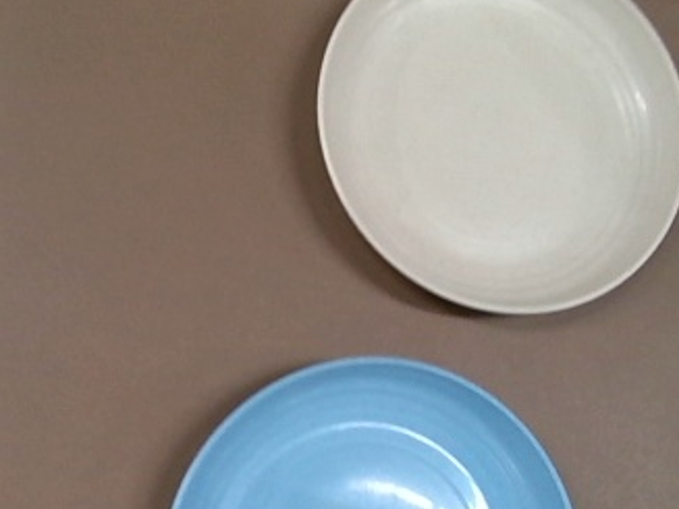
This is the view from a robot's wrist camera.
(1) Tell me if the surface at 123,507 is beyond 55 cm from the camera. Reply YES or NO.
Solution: NO
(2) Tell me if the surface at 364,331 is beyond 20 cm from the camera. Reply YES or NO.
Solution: YES
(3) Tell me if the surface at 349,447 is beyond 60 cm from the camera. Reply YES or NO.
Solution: NO
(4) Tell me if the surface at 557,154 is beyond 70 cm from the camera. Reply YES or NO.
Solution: NO
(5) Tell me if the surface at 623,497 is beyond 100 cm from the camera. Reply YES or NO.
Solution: NO
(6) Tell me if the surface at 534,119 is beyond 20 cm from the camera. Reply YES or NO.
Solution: YES
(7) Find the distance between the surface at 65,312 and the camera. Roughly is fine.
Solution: Its depth is about 38 cm.
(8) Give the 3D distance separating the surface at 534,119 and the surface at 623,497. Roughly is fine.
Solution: Somewhere around 20 cm.
